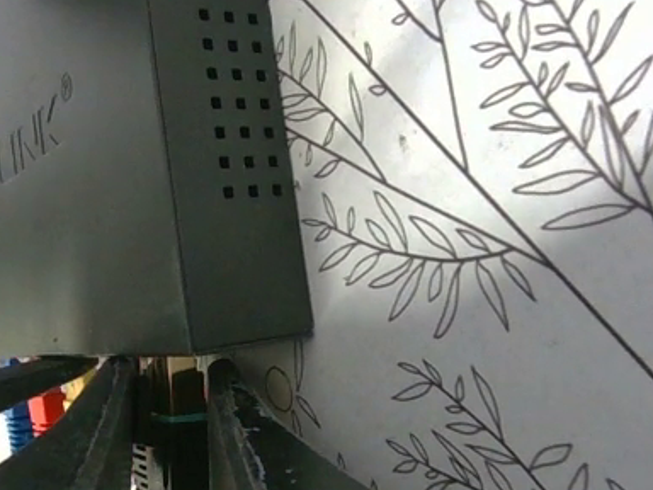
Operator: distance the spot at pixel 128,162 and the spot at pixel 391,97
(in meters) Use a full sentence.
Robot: The direct distance between the spot at pixel 128,162 and the spot at pixel 391,97 works out to 0.05 m.
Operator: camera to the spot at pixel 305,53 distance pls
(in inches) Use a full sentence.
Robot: In camera coordinates, the spot at pixel 305,53 has a depth of 5 in.
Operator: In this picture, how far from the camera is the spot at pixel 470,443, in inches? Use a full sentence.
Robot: The camera sees the spot at pixel 470,443 at a depth of 4 in.
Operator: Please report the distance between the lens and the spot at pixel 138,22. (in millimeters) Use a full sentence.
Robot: From the lens, the spot at pixel 138,22 is about 120 mm away.
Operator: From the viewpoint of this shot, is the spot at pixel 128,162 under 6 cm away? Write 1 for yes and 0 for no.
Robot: 0
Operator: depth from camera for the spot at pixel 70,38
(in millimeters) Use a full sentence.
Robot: The spot at pixel 70,38 has a depth from the camera of 139 mm.
